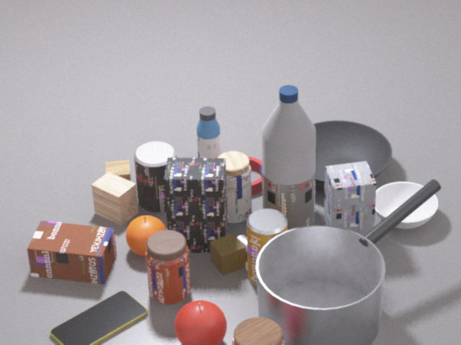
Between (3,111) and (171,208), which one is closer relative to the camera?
(171,208)

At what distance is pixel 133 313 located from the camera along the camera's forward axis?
6.831 feet

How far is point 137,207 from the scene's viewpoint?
2.30 meters

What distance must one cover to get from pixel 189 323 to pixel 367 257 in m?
0.31

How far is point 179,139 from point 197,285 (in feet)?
1.39

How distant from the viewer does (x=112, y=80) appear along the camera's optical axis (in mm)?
2660

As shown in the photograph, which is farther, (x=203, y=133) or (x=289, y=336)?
(x=203, y=133)

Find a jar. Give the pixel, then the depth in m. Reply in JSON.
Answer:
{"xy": [168, 267], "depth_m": 2.053}

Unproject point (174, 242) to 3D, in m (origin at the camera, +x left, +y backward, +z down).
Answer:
(0.089, -2.065, 0.112)

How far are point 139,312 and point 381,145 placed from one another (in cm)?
59.0

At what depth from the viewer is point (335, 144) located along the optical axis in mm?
2429

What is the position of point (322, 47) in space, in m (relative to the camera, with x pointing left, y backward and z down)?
(-0.195, -2.740, -0.265)

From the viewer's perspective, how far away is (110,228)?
217.3cm

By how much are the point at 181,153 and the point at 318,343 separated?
1.995 ft

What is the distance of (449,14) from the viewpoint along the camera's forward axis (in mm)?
2839

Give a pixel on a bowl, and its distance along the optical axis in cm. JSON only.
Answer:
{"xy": [397, 197], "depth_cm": 229.5}

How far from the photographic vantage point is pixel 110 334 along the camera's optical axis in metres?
2.05

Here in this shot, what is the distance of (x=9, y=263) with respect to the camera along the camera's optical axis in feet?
7.23

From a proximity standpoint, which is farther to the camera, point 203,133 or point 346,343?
point 203,133
